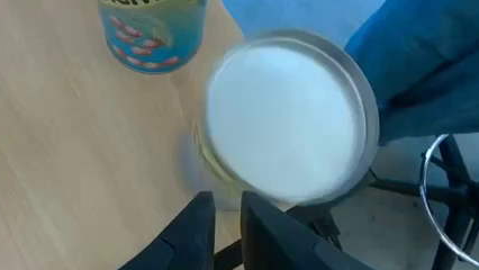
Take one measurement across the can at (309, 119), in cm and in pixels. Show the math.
True size: about 7.4 cm
Edge pixels: (198, 119), (378, 119)
Apparent size = 378 - 198 = 180 px
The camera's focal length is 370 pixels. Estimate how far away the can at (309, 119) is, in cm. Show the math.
Depth = focal length * true size / apparent size = 370 * 7.4 / 180 = 15.2 cm
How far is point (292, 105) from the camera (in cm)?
14.5
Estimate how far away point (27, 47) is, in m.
0.246
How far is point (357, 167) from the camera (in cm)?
14.4
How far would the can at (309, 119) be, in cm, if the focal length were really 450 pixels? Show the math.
Depth = focal length * true size / apparent size = 450 * 7.4 / 180 = 18.5 cm
